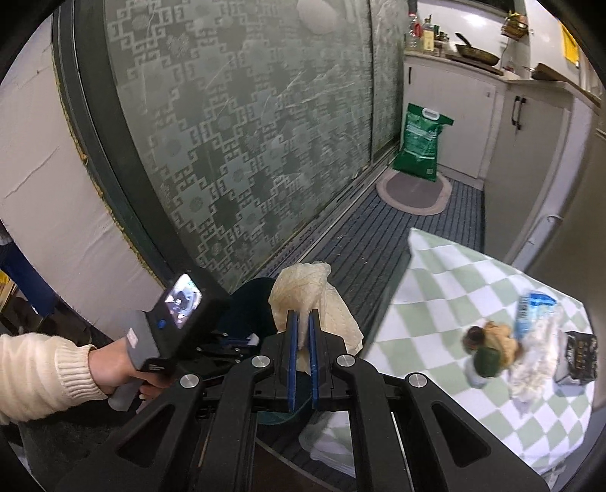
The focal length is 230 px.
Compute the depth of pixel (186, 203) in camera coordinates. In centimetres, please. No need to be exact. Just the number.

37

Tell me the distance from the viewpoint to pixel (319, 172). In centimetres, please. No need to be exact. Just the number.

70

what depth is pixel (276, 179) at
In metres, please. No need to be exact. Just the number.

0.55

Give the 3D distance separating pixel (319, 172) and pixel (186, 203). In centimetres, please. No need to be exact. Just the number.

46

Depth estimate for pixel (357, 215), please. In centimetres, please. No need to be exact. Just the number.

99

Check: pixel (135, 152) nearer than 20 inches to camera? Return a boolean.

True

